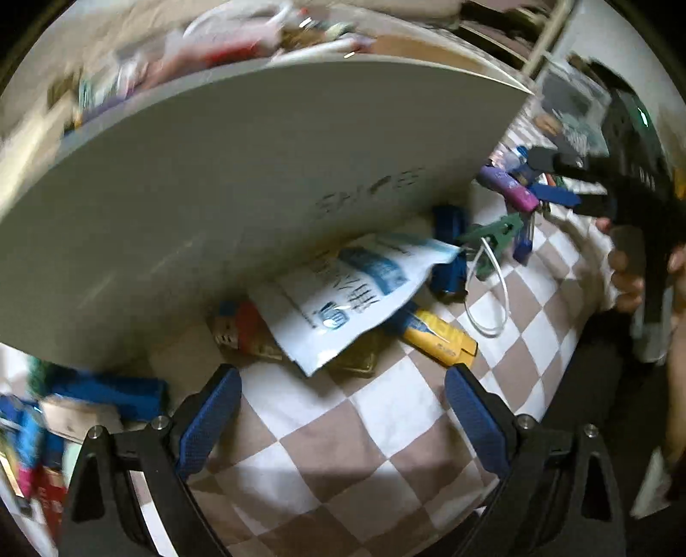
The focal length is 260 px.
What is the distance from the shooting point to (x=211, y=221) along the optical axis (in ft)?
0.24

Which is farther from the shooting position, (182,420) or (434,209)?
(434,209)

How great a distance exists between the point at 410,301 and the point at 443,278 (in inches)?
1.03

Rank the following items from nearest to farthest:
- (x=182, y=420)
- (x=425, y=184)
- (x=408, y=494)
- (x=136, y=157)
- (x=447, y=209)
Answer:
(x=136, y=157) → (x=182, y=420) → (x=408, y=494) → (x=425, y=184) → (x=447, y=209)

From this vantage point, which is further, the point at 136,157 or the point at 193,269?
the point at 193,269

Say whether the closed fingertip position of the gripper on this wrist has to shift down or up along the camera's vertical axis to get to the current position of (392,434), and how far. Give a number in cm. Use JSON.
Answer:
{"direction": "down", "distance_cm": 3.1}

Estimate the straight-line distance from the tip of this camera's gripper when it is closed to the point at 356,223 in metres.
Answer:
0.07

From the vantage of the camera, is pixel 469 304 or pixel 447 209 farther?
pixel 447 209

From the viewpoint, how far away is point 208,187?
6.1 cm

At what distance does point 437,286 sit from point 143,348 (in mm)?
160

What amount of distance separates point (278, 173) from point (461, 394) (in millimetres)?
103

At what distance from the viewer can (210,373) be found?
110 millimetres

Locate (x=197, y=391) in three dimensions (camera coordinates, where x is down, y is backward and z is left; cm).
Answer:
(4.6, -10.5, 6.7)

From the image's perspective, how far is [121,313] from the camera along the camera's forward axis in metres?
0.08

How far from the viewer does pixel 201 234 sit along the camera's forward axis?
0.07 metres

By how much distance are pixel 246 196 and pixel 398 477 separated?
0.13 metres

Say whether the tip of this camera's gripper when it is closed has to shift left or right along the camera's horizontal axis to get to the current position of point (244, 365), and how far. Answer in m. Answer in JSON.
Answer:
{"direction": "left", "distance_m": 0.044}

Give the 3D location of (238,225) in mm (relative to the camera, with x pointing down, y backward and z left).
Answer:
(-23, -83, 35)

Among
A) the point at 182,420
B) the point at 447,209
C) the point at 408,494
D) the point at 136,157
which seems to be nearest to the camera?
the point at 136,157

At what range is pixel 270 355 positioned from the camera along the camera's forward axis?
4.51 inches

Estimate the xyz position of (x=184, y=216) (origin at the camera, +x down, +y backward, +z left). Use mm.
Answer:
(-22, -64, 45)

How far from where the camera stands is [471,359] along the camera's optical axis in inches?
4.78

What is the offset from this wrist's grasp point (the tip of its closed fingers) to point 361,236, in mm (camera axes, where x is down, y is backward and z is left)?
(-67, -16, -12)

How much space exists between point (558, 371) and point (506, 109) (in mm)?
179

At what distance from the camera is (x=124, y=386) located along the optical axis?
0.305 feet

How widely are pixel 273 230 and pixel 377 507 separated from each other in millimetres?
132

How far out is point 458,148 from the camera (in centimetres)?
11.8
